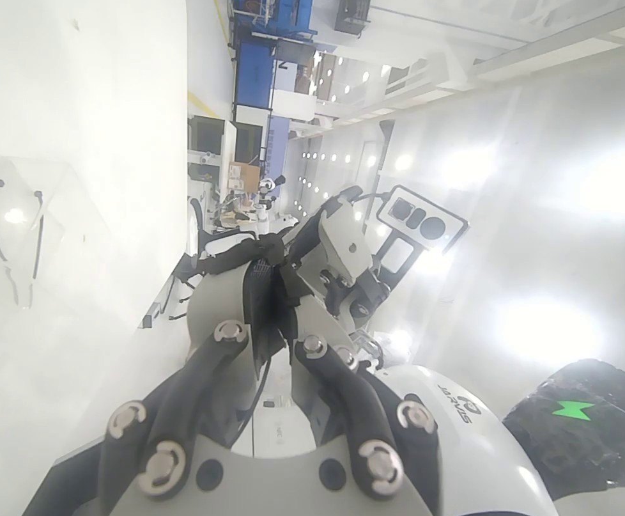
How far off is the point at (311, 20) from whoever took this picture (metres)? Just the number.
4.68
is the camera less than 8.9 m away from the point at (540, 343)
Yep
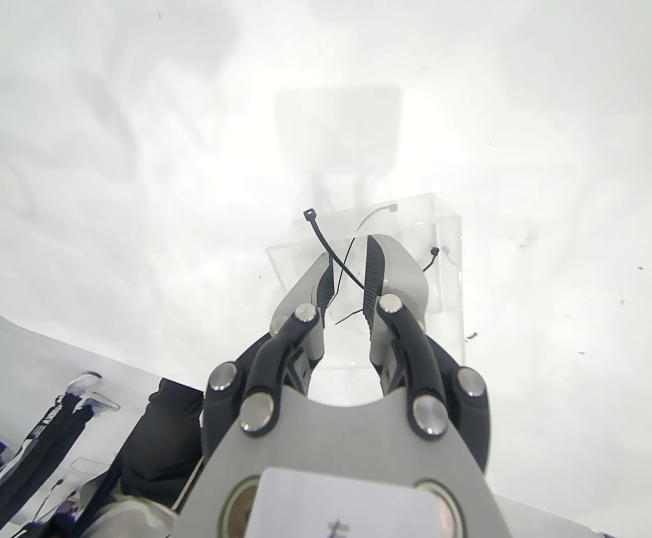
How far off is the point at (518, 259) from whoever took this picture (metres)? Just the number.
0.15
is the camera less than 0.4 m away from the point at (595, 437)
Yep
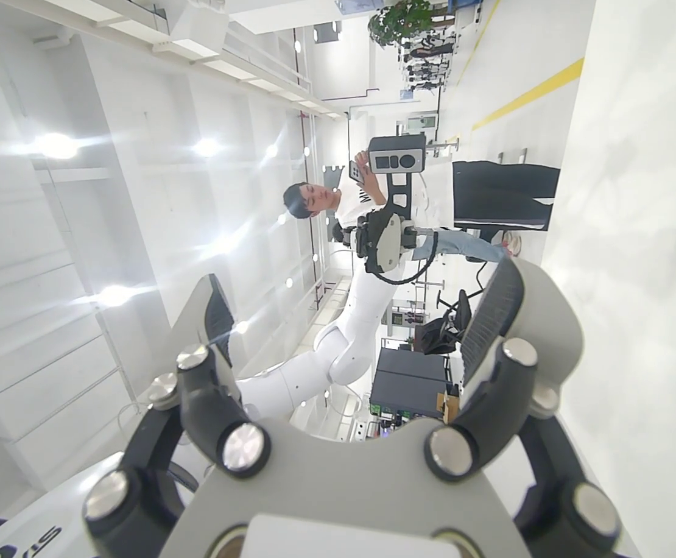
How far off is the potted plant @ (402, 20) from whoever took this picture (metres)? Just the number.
4.20
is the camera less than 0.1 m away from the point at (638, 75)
Nope
